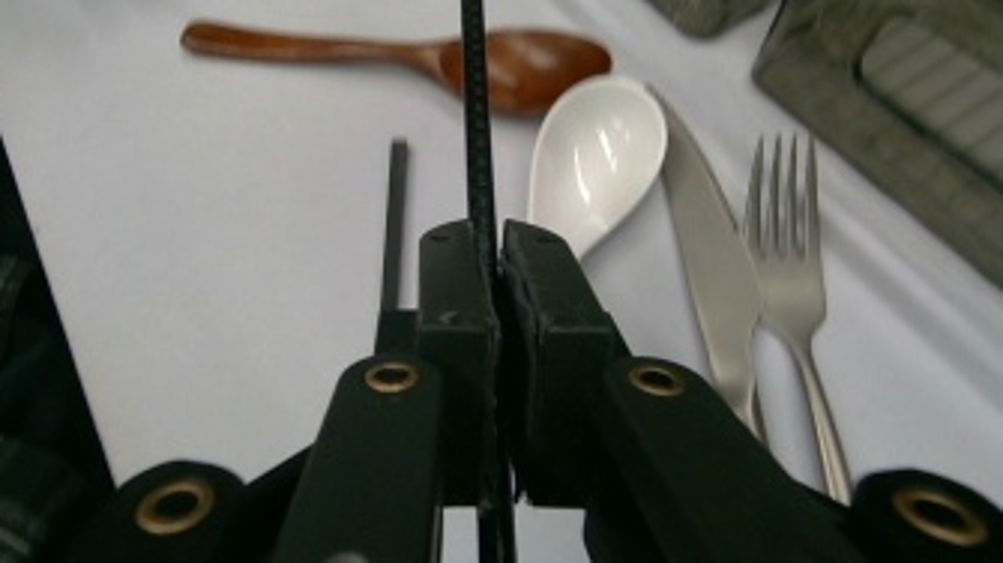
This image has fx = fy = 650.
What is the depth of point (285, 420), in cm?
20.2
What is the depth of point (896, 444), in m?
0.18
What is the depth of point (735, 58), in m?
0.25
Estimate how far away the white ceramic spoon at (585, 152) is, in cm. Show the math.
Physical size ≈ 4.1 cm
Edges: (545, 122), (641, 194)
Apparent size = √((641 - 545)² + (194 - 122)²) = 120 px
Depth = focal length × physical size / apparent size = 650 × 4.1 / 120 = 22.2 cm
